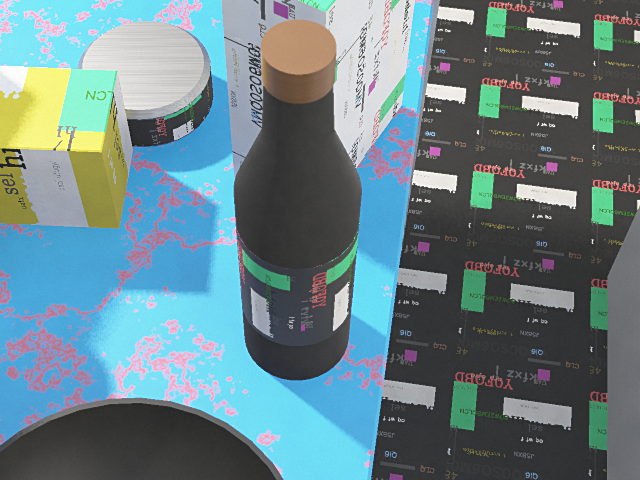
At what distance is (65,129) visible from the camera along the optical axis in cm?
59.9

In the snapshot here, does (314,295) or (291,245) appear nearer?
(291,245)

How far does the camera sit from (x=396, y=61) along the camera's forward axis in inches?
25.89

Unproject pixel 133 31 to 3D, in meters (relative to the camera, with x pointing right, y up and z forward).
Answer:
(-0.121, 0.136, 0.698)

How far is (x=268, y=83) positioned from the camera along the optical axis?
0.428m

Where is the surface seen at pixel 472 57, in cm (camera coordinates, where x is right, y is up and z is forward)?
(28.5, 34.1, 200.7)

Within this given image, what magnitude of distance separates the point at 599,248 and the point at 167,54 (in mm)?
1225

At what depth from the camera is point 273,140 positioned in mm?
454

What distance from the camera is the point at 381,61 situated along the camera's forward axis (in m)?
0.630

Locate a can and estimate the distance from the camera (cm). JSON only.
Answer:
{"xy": [156, 78], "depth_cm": 67.6}

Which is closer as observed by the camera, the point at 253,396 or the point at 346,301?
the point at 346,301

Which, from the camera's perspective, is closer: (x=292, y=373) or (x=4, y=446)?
(x=4, y=446)

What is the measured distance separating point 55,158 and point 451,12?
1.579 meters

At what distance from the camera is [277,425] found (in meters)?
0.582

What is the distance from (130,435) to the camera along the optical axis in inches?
21.57

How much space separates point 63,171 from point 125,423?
153mm

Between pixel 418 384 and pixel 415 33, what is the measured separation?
3.106 ft

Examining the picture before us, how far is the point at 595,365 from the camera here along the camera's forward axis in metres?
1.647
